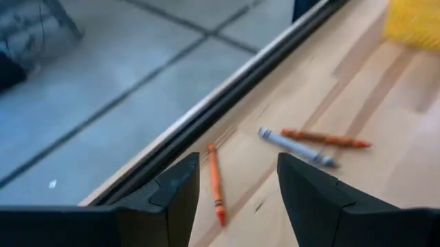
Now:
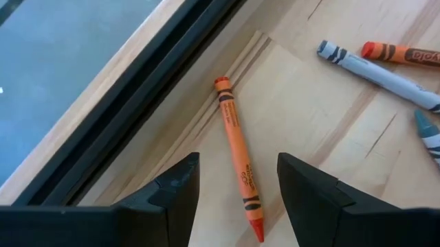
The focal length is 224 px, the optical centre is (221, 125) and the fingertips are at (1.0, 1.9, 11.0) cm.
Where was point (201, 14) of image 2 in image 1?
[200, 118]
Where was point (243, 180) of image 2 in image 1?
[215, 191]
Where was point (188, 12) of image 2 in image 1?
[194, 118]
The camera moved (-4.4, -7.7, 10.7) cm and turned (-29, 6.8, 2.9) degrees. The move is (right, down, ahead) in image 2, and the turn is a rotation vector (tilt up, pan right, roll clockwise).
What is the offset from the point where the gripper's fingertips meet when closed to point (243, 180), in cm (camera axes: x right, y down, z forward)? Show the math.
Same point in image 1: (215, 191)
Lens distortion: small
Corrected for the turn = (215, 191) rotated by (29, -6.8, -2.9) degrees = (188, 76)
Shift in y = 76 − 180 = -104 px
Pixels from centre = 76 − 125 = -49 px
Depth = (focal length × move down − pixels from centre × move ahead) / shift = (224 × (-7.7) − (-49) × 10.7) / (-104) = (-1724.8 − (-524.3)) / (-104) = -1200.5 / (-104) = 11.5 cm
Right of the camera = (x − centre x) × depth / focal length = (243 − 221) × 11.5 / 224 = 1.1 cm
Down from the camera = (y − centre y) × depth / focal length = (180 − 125) × 11.5 / 224 = 2.8 cm
Offset = (right, down, depth) − fingertips = (1.1, 2.8, 11.5) − (1.0, 1.9, 11.0) = (0.1, 0.9, 0.5) cm
Between the fingers? maybe
